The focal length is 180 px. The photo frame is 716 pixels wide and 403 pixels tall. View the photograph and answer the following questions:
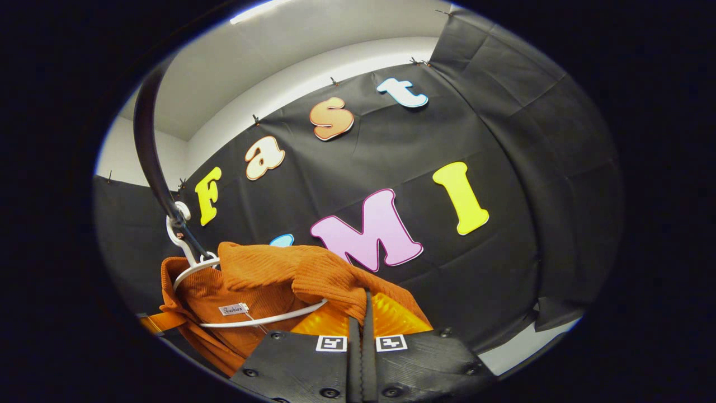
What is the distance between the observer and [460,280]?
1.839 ft

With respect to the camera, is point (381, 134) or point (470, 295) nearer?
point (470, 295)

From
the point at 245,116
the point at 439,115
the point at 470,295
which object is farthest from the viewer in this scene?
the point at 245,116

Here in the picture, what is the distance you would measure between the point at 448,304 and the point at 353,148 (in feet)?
2.793

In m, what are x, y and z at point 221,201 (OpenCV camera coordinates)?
(-0.772, -0.030, 0.787)

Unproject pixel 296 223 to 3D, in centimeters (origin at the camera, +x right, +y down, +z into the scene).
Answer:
(-26.3, 8.3, 71.0)

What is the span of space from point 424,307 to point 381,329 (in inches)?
25.69

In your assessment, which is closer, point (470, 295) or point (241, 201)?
point (470, 295)

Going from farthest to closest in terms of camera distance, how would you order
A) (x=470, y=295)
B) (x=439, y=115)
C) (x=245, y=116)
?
1. (x=245, y=116)
2. (x=439, y=115)
3. (x=470, y=295)

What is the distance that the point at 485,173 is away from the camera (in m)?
0.617

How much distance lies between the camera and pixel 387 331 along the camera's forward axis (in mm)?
75

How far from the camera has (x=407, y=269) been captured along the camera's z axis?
60.2 cm

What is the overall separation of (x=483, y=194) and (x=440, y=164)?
0.231m

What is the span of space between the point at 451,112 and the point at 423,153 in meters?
0.360

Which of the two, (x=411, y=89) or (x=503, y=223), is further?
(x=411, y=89)

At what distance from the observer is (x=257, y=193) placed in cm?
77.3

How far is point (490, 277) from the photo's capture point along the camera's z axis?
0.540 meters

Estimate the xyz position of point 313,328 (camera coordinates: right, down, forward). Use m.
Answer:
(-0.026, 0.080, 0.078)

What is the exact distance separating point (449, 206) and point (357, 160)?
429 millimetres

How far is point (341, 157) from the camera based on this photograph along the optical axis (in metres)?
0.745

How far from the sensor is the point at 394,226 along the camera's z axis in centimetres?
64.0

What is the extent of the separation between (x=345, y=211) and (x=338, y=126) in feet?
1.554

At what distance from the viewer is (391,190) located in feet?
2.194
